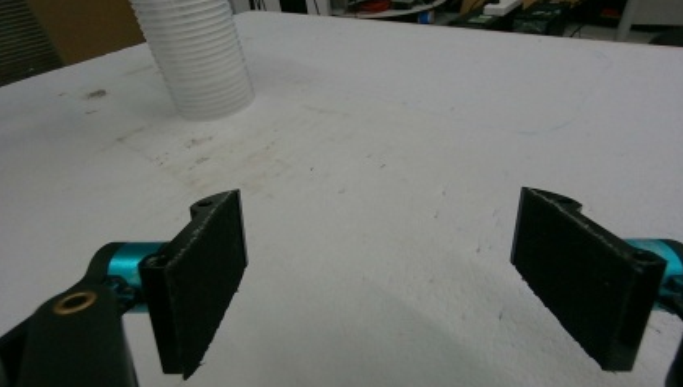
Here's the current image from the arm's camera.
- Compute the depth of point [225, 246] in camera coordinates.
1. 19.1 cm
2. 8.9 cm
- 2
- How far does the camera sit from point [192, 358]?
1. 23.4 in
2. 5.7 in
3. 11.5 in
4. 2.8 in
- 4
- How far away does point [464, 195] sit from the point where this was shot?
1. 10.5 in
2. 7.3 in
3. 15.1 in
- 2
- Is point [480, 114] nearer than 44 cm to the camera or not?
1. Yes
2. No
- 1
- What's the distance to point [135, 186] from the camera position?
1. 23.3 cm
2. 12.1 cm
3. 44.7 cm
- 1
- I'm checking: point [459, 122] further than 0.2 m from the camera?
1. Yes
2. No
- 1
